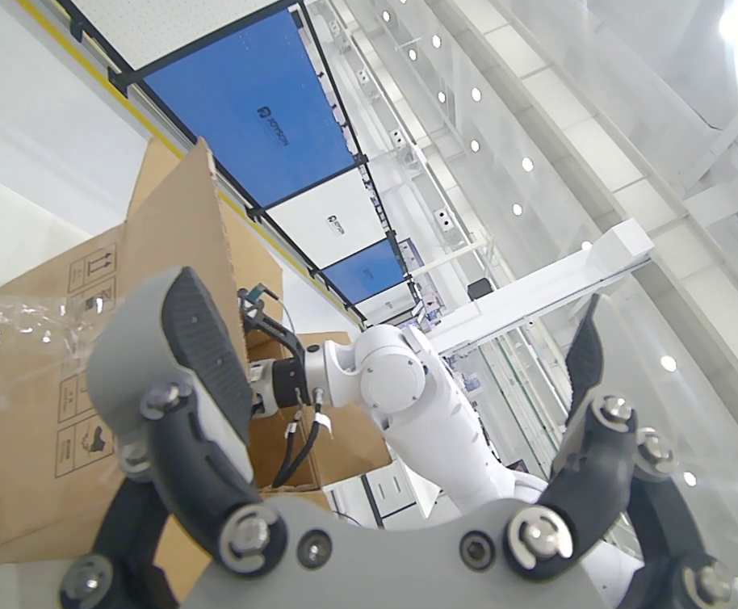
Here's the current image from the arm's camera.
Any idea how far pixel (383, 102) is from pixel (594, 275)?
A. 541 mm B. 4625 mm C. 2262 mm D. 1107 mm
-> B. 4625 mm
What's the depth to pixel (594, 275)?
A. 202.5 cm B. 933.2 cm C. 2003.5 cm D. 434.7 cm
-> D. 434.7 cm
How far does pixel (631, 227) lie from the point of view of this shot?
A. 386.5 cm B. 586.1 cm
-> A. 386.5 cm
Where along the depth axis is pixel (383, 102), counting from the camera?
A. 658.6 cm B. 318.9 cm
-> A. 658.6 cm
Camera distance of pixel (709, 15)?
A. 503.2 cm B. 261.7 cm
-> B. 261.7 cm
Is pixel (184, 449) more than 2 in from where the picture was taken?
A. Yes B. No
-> A. Yes
